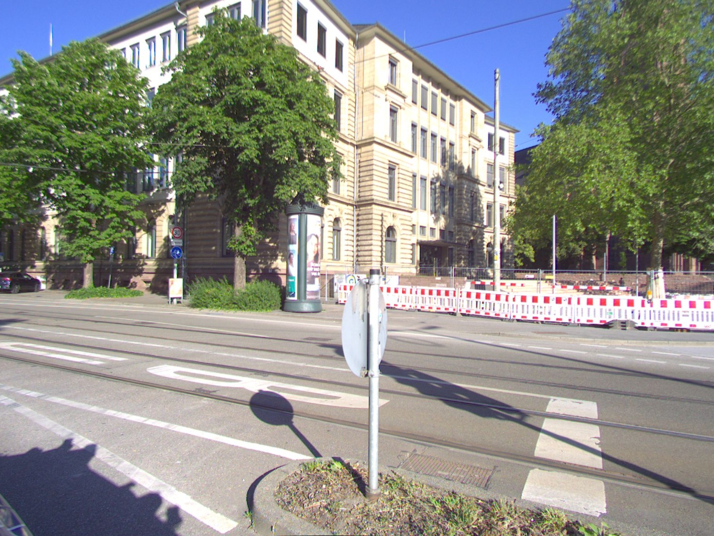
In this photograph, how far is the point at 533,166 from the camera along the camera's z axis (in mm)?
29974

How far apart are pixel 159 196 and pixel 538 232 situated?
27.1 m

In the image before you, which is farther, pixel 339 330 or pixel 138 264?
pixel 138 264

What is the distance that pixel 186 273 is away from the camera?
2831 cm

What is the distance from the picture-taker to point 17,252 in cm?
3966

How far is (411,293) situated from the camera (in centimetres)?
2035

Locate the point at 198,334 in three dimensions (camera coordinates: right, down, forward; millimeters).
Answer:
(-4028, 1650, 11136)

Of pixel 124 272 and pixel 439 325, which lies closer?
pixel 439 325

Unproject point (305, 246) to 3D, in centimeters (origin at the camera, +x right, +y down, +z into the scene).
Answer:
(-211, -84, 1824)

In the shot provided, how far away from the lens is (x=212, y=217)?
27924mm

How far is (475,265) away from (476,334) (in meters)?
35.4

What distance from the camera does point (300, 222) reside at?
18.3 metres

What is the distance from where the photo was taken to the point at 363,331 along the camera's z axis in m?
13.1

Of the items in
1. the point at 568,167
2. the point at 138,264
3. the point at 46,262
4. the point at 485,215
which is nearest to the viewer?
the point at 568,167

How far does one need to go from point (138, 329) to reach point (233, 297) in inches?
276

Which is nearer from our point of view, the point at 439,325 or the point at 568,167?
the point at 439,325

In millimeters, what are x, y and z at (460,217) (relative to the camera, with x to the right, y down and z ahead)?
(10190, -4810, 44553)

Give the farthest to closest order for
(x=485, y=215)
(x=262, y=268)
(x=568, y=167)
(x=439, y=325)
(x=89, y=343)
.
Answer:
(x=485, y=215), (x=568, y=167), (x=262, y=268), (x=439, y=325), (x=89, y=343)

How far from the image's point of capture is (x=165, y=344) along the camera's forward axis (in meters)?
9.27

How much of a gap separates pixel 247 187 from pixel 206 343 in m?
11.4

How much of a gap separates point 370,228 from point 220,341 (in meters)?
23.7

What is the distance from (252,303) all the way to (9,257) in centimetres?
3658

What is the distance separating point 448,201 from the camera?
43.2 meters
